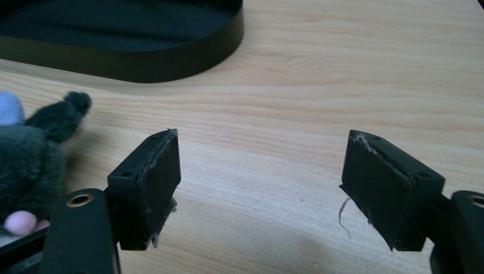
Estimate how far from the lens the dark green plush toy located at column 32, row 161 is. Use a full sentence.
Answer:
The dark green plush toy located at column 32, row 161 sits 11.2 centimetres from the camera.
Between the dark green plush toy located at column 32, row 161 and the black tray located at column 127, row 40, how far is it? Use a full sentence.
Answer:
Measured in 3D, the distance from the black tray located at column 127, row 40 to the dark green plush toy located at column 32, row 161 is 17.2 centimetres.
